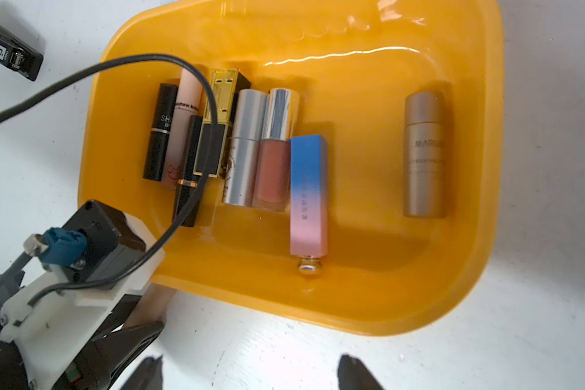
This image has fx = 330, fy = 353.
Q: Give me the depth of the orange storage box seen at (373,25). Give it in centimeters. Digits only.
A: 19.4
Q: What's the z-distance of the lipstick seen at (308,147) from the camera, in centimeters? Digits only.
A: 20.2
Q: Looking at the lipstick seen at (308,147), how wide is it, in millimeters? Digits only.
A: 21
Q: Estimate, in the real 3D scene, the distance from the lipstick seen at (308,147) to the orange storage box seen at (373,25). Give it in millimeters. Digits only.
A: 76
